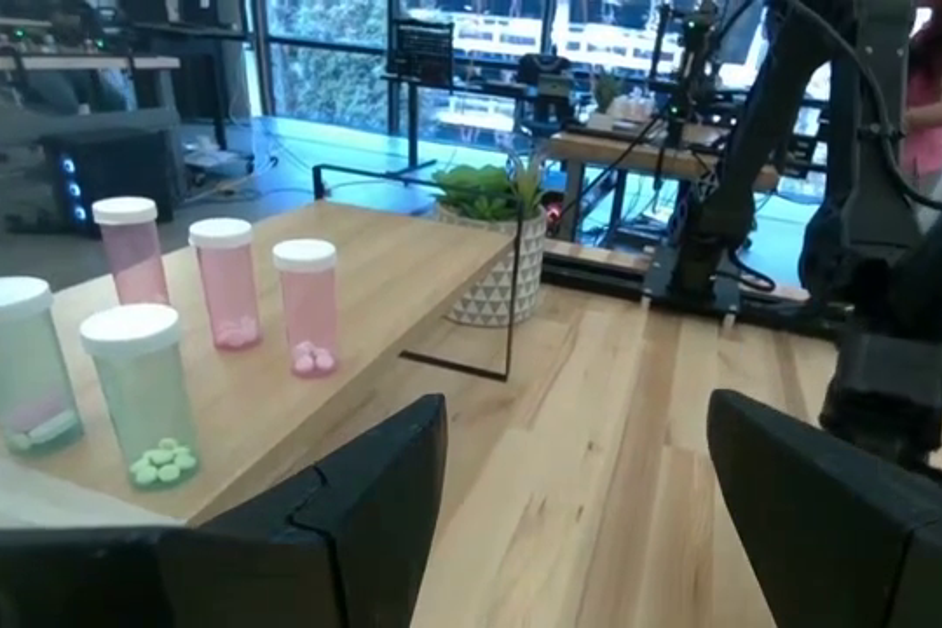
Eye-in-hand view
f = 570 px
If the robot finishes with the white cap near 2,299 and moves on to the pink white-capped medicine bottle near 304,259, is its sideways motion in the image to the right or left? right
In a pixel editor, which arrow, left or right, would you hold to drag a marker placed on the pink white-capped medicine bottle near 304,259 over to the white cap near 2,299? left
